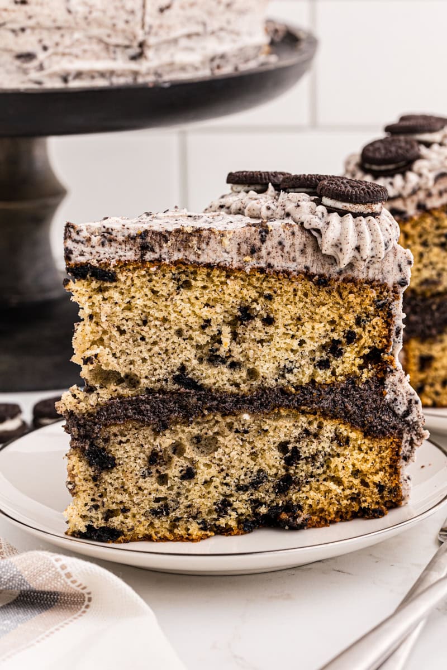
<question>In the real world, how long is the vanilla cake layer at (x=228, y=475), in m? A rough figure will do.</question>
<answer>Roughly 0.11 metres.</answer>
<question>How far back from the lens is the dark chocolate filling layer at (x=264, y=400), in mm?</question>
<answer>Around 467 millimetres.</answer>
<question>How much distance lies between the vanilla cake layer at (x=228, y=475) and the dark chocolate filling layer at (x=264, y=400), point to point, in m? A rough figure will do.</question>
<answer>Estimated: 0.03 metres.</answer>
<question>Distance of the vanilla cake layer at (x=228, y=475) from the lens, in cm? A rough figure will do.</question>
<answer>Looks like 47 centimetres.</answer>
